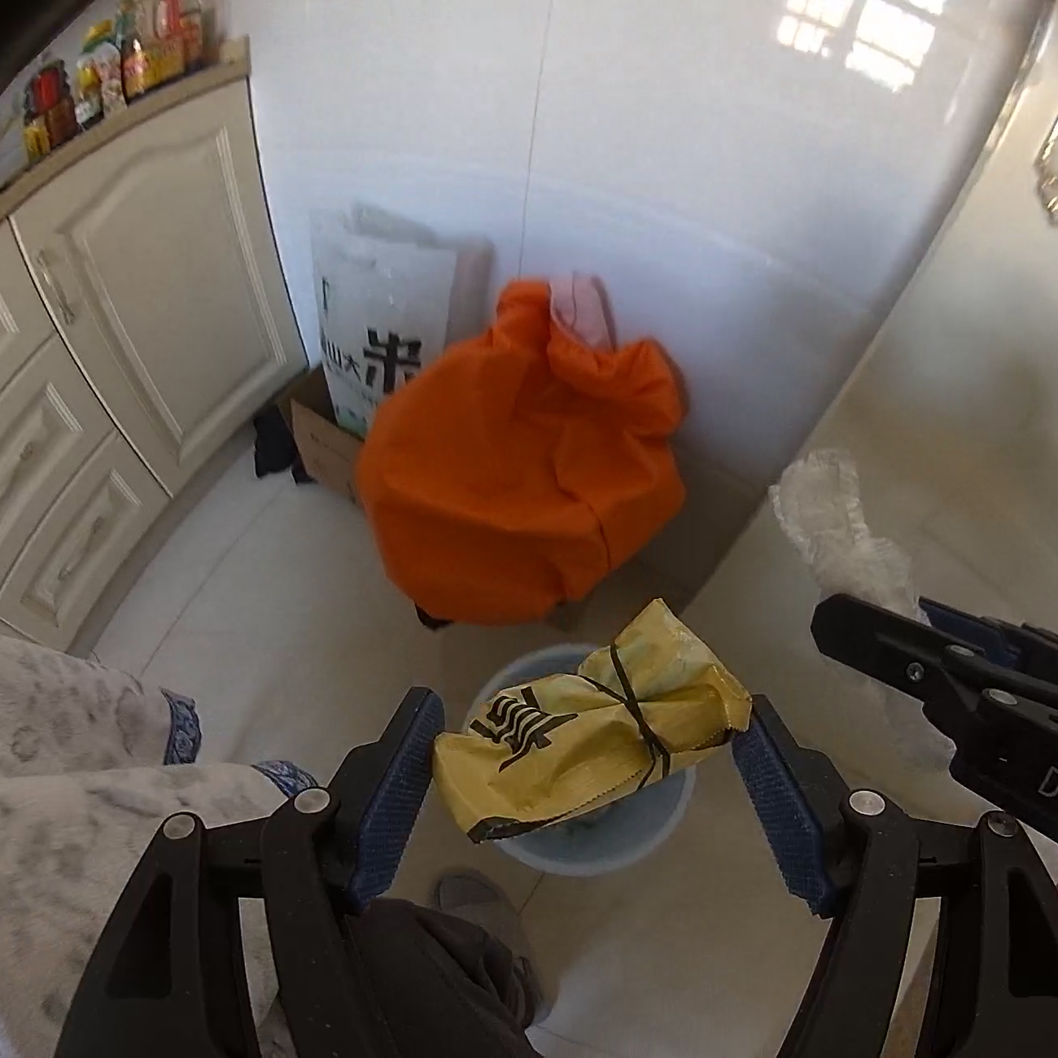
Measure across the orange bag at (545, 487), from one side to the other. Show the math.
Physical size ≈ 27.2 cm
Opposite edges: (428, 365), (620, 565)
Size in the image = sqrt((620 - 428)^2 + (565 - 365)^2) = 277 px
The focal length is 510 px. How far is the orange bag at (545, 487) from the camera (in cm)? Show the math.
Depth = focal length * physical size / size in the image = 510 * 27.2 / 277 = 50.1 cm
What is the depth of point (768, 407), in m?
0.506
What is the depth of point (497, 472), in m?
0.497
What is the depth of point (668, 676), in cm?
11.2
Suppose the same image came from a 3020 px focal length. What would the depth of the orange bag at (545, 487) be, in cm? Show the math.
Depth = focal length * physical size / size in the image = 3020 * 27.2 / 277 = 296.5 cm
